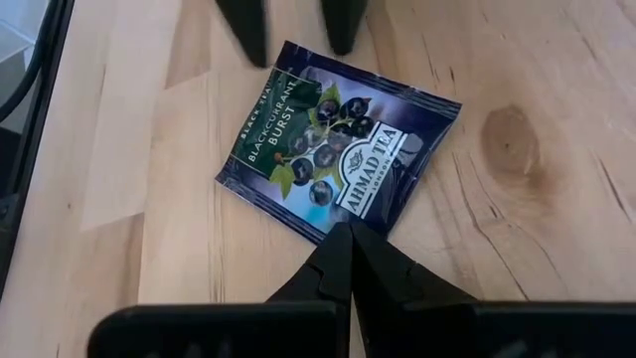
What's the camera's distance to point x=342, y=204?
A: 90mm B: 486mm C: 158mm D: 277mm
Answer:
A
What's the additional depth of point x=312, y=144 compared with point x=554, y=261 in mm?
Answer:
21mm
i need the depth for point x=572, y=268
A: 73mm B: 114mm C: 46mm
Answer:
A
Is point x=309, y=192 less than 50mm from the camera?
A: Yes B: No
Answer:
B
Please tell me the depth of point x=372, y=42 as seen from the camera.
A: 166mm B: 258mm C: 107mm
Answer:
C
